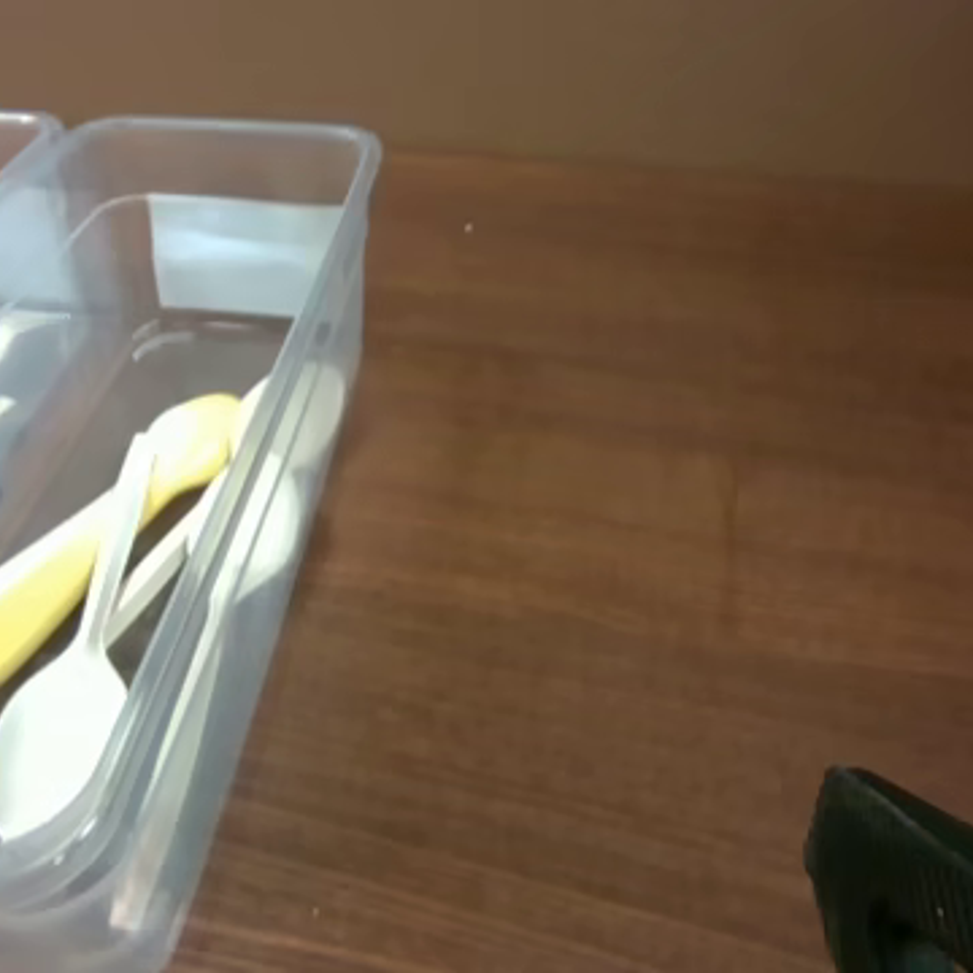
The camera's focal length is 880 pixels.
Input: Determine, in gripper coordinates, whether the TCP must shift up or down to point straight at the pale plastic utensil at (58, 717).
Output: down
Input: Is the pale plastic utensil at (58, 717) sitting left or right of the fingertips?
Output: left
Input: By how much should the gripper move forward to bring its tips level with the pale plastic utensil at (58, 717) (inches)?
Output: 5.2in
